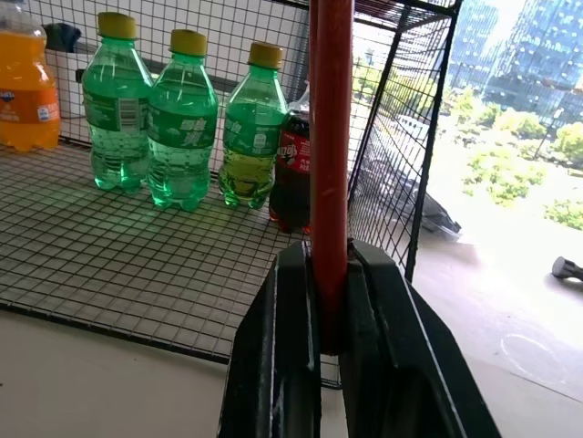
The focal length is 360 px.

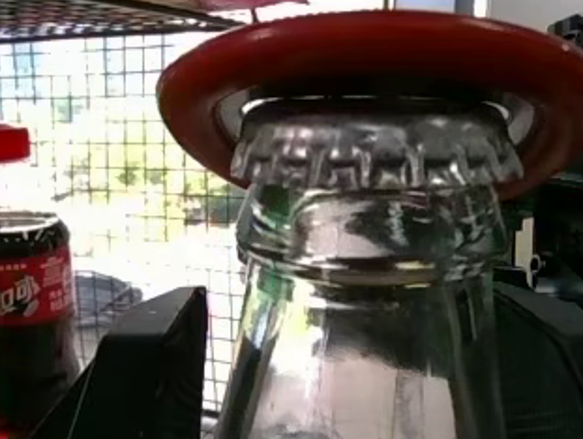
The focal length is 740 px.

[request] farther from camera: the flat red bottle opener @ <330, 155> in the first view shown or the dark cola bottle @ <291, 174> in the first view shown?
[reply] dark cola bottle
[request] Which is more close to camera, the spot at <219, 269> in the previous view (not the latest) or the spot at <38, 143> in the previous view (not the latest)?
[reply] spot at <219, 269> in the previous view (not the latest)
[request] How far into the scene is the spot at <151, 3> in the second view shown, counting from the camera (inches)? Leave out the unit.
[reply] 11
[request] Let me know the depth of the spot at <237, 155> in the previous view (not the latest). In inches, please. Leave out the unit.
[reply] 14
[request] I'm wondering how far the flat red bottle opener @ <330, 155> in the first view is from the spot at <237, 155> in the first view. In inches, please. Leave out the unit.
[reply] 11
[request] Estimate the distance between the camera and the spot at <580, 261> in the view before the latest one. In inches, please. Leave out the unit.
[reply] 18
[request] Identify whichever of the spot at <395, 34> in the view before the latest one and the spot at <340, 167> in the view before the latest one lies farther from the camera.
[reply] spot at <395, 34> in the view before the latest one
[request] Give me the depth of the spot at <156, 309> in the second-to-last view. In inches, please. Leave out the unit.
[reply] 9
